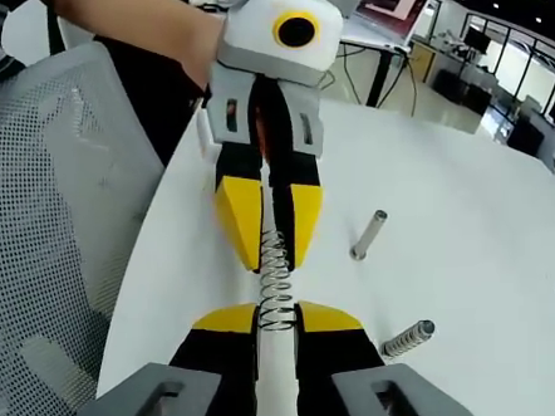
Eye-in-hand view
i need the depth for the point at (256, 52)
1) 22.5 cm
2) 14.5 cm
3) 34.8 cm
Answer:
2)
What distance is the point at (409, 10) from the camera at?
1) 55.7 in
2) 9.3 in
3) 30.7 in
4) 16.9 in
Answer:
4)
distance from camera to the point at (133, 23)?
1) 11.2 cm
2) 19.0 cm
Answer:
2)
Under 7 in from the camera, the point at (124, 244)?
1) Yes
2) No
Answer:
2)
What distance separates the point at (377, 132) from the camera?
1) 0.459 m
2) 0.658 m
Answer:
1)
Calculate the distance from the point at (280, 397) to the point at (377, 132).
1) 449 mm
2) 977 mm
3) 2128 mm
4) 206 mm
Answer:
1)
